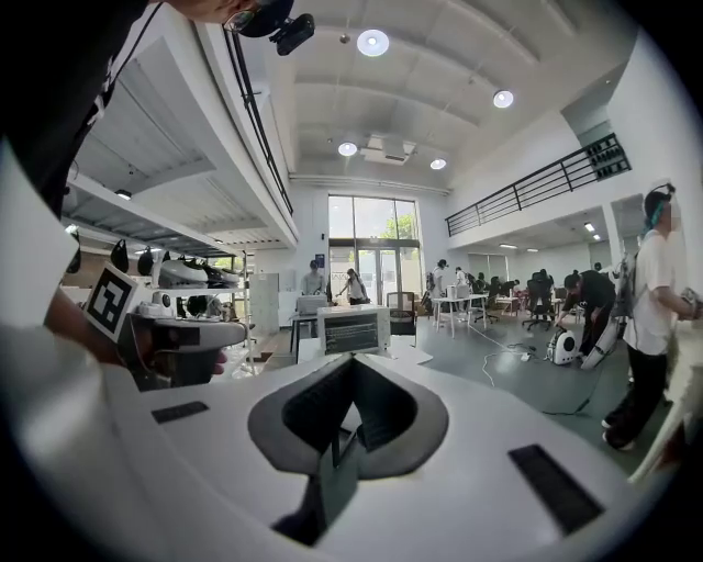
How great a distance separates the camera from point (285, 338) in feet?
12.82

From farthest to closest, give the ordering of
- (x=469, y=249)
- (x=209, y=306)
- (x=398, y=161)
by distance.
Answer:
(x=469, y=249) → (x=398, y=161) → (x=209, y=306)

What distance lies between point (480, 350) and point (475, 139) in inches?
259.02

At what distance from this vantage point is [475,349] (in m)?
2.44

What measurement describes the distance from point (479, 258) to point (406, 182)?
430.9cm

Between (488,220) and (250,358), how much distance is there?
7073mm

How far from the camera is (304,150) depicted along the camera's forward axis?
5068 mm

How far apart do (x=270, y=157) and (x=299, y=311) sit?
3135 millimetres

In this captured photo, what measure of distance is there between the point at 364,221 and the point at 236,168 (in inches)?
200.59

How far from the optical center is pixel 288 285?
5.21 metres

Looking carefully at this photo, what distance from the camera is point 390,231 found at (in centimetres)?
625.3

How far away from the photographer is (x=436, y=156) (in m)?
5.14

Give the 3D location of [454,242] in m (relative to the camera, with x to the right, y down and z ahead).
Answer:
(3.986, -1.351, 6.008)

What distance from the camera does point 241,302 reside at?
5271mm

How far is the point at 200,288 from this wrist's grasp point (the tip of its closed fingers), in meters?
1.66

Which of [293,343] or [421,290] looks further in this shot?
[421,290]

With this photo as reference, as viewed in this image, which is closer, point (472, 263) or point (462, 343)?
point (462, 343)

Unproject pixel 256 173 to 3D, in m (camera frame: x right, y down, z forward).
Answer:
(-1.341, -1.397, 1.878)

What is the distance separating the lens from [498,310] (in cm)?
402.0

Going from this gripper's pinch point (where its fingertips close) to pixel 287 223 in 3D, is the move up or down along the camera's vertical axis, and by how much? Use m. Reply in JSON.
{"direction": "up", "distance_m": 1.361}

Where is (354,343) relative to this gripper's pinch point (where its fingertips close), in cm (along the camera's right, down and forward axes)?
(0.6, 36.3, 87.7)

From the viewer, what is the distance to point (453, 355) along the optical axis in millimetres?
2410

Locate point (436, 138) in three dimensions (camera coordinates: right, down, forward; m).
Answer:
(2.842, -4.744, 4.435)

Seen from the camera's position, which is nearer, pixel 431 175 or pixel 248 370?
pixel 248 370

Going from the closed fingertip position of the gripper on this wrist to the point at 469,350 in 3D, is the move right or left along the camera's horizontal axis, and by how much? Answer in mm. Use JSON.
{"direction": "right", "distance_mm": 2027}

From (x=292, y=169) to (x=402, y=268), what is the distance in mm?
5416

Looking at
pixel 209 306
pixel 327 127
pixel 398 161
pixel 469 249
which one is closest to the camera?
pixel 209 306
